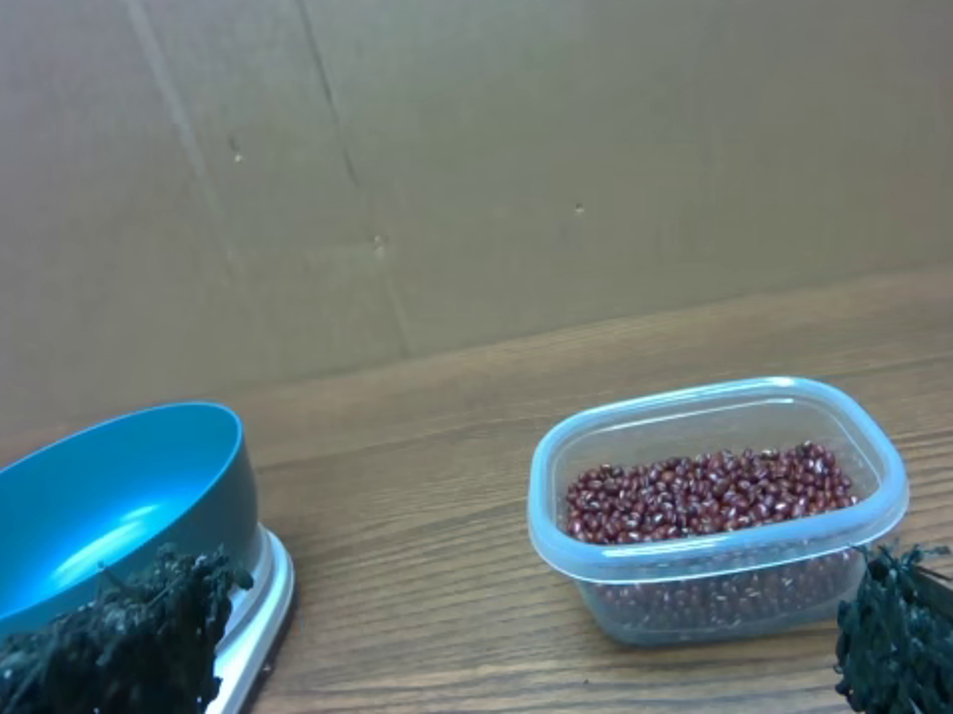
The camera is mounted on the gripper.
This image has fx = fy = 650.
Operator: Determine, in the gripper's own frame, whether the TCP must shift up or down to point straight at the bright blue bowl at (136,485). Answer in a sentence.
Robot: Move the gripper down.
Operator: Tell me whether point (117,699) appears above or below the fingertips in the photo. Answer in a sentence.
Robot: Point (117,699) appears below the fingertips in the photo.
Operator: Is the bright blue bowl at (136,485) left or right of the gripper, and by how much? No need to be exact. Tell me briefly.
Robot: 251mm left.
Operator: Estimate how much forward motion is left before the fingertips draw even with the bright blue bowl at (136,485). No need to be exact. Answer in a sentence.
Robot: The bright blue bowl at (136,485) is 250mm ahead.
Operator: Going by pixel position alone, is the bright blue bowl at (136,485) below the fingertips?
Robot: No.
